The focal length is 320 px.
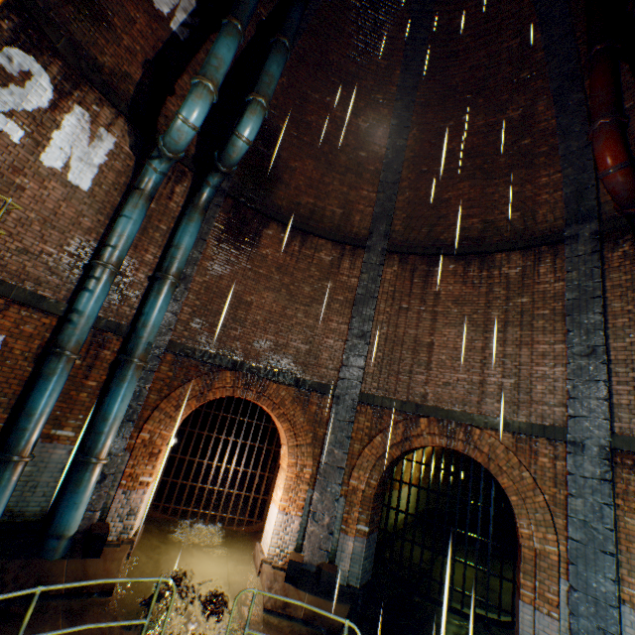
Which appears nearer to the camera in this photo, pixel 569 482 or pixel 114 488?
pixel 569 482

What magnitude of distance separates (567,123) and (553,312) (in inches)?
207

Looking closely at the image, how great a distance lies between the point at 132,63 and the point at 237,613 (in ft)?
41.2

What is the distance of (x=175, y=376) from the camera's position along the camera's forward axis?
8.28 meters

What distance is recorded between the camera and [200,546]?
909 cm

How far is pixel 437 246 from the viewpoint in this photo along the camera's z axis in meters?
10.3

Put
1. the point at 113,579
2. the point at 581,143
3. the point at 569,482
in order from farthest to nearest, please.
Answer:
the point at 581,143 → the point at 569,482 → the point at 113,579

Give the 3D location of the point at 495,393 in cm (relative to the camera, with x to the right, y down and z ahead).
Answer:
(447, 191, 797)

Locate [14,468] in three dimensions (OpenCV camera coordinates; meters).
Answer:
(-5.51, 2.75, 5.77)

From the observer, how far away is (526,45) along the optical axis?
29.7 feet

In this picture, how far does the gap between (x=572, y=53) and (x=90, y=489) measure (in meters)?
15.6

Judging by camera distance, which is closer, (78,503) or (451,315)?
(78,503)

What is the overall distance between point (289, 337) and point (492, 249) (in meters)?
6.57

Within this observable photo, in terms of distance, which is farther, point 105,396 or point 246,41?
point 246,41

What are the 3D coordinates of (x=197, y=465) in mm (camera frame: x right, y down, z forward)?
(-6990, 8672, 18562)

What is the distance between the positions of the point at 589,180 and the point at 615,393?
5.38m

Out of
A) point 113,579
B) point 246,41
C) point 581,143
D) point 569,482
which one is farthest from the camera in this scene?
point 246,41

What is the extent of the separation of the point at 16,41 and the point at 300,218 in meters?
7.21

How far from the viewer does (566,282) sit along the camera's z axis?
773 centimetres

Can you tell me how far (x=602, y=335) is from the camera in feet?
22.3

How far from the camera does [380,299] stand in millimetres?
10125

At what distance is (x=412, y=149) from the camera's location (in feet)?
36.1

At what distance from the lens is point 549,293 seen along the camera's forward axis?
8.09 m
